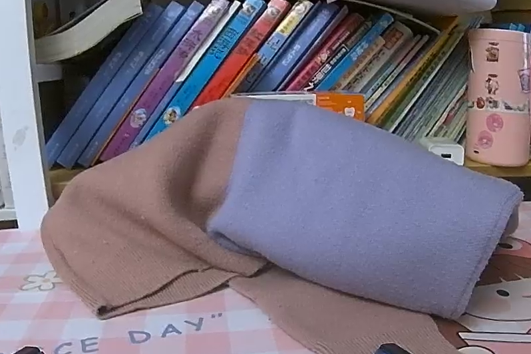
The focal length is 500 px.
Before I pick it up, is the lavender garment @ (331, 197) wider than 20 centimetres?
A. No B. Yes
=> A. No
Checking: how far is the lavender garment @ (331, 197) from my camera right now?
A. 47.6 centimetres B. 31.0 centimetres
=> B. 31.0 centimetres
